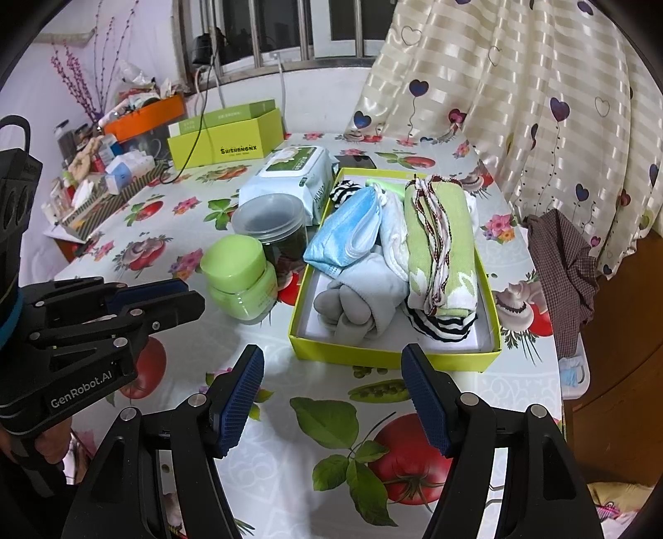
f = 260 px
> Determine whether the shallow yellow-green box at (249,139) or the green towel at (459,296) is closer to the camera.
green towel
> The blue face mask and the dark phone: which is further from the camera?
dark phone
> Looking at this picture, how long is the blue face mask? (Unit: cm)
7.5
